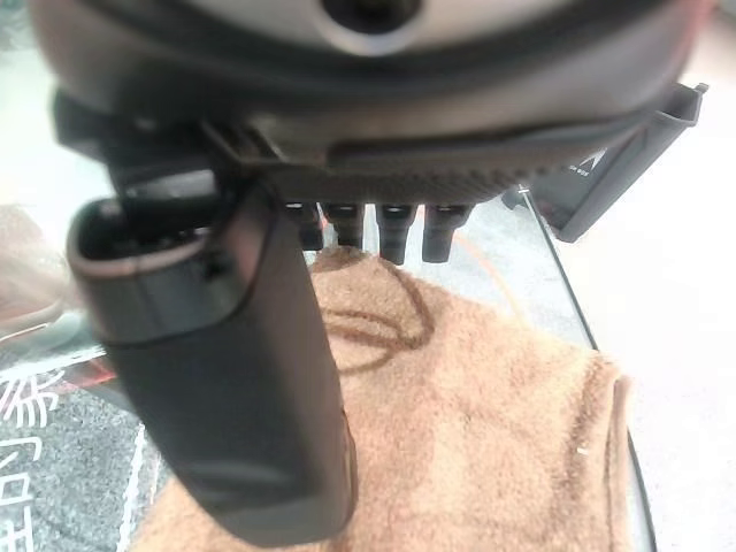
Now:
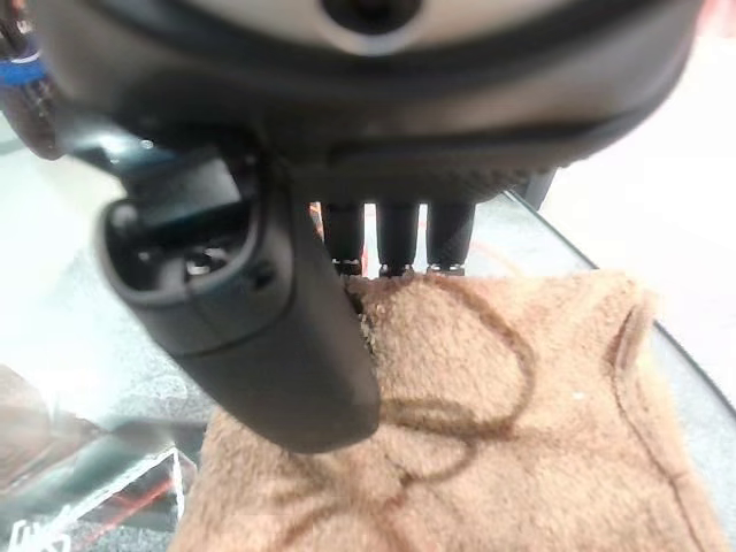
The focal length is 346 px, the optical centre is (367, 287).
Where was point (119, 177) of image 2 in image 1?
moved
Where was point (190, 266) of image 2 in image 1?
moved
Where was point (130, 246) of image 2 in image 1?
on the gripper
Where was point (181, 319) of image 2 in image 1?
on the gripper
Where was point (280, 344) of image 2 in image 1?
on the gripper
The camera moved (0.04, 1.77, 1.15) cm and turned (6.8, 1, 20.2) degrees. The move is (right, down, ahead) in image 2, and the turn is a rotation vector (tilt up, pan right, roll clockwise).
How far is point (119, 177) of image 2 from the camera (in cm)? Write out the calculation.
In image 1: it moved, so can't triangulate
Estimated depth ≈ 5.1 cm
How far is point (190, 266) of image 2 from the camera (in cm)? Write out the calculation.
In image 1: it moved, so can't triangulate
Estimated depth ≈ 5.0 cm
